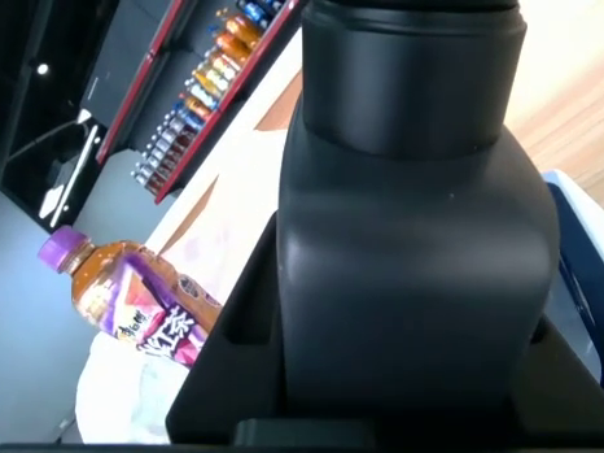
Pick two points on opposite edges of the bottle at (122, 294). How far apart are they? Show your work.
True size ≈ 6.3 cm
Edge pixels: (104, 331), (147, 248)
Size in the image = √((147 − 104)² + (331 − 248)²) = 93 px
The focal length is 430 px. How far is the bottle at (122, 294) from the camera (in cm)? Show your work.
Distance = focal length × true size / size in the image = 430 × 6.3 / 93 = 29.1 cm
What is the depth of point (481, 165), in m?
0.062
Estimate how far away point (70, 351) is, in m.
0.657
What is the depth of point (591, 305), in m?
0.114
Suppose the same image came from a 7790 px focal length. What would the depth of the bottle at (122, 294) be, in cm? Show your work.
Distance = focal length × true size / size in the image = 7790 × 6.3 / 93 = 527.7 cm
